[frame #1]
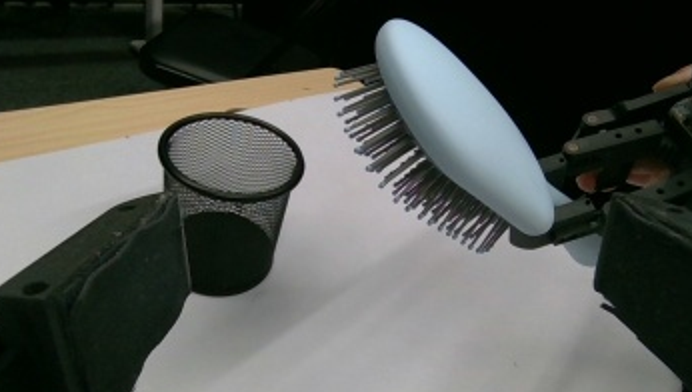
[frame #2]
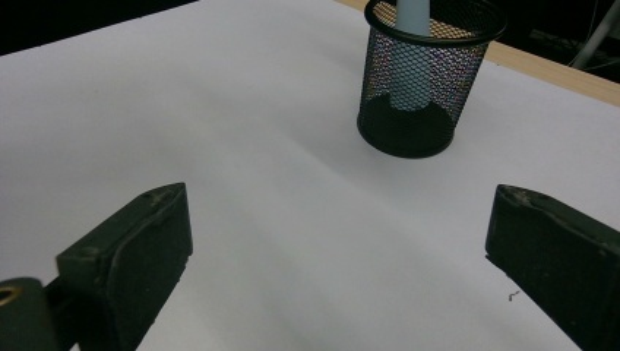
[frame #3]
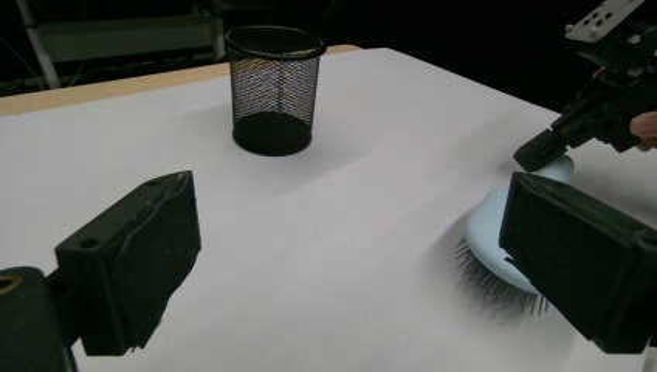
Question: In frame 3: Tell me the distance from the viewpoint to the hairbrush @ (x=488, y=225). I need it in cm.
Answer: 23.3 cm

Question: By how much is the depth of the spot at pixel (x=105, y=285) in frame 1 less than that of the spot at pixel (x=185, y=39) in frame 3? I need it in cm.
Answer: 154.5 cm

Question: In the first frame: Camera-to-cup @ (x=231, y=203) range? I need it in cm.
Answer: 25.2 cm

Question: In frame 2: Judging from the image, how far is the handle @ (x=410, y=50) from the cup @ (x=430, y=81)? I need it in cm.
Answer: 2.6 cm

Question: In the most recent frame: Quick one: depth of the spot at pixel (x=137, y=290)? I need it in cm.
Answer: 6.5 cm

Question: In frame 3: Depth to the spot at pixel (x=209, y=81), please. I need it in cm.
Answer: 45.1 cm

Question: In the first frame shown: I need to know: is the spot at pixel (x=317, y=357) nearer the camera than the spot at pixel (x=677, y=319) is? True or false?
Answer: false

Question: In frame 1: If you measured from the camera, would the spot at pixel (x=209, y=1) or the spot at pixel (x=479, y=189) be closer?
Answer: the spot at pixel (x=479, y=189)

